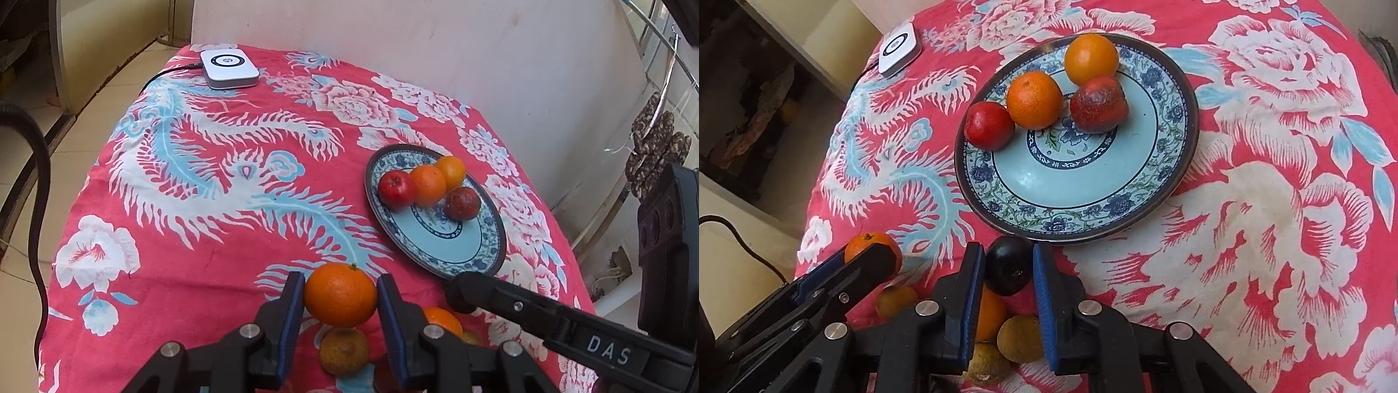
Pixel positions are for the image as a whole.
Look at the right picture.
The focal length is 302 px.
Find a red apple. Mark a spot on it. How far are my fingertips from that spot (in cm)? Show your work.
Where the fingertips would meet: at (1013, 256), depth ≈ 12.9 cm
Red apple: at (989, 124), depth ≈ 17.5 cm
Forward = object depth - fingertip depth = 17.5 - 12.9 = 4.6 cm
Right of the fingertips ≈ -1.4 cm
Down from the fingertips ≈ -6.5 cm
Distance = √(forward² + right² + down²) = √(4.6² + (-1.4)² + (-6.5)²) = 8.1 cm
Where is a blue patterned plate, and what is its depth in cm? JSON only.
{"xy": [1151, 157], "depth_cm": 14.4}
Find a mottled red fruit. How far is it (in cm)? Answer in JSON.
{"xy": [1098, 104], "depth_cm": 14.5}
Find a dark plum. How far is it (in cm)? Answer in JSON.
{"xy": [1008, 271], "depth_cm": 11.7}
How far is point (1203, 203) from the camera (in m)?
0.124
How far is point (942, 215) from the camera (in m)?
0.193
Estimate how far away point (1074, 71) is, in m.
0.171
